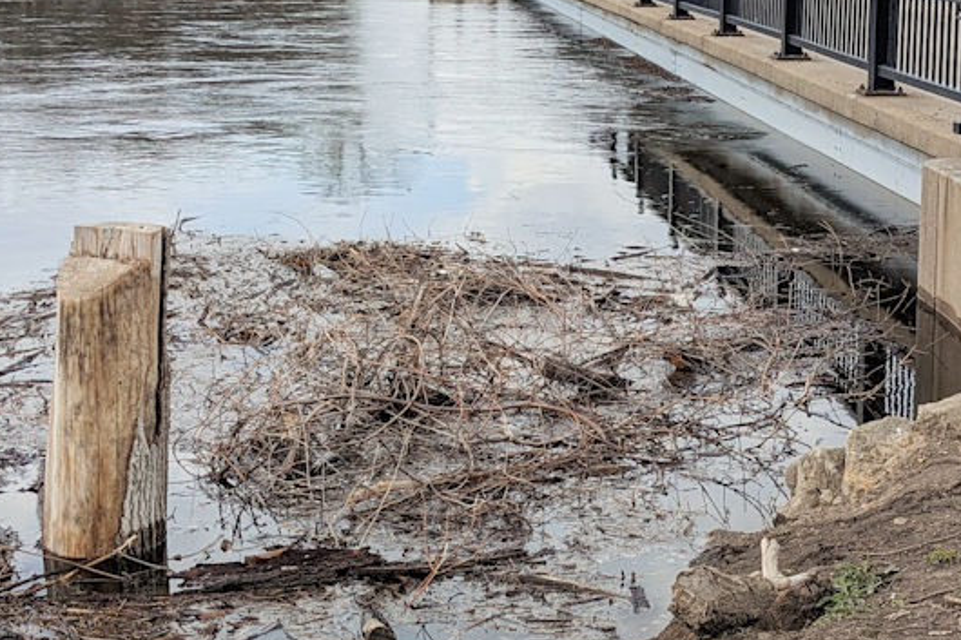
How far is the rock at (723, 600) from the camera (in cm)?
435.2
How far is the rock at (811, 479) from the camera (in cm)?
559.4
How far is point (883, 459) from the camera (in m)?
5.609
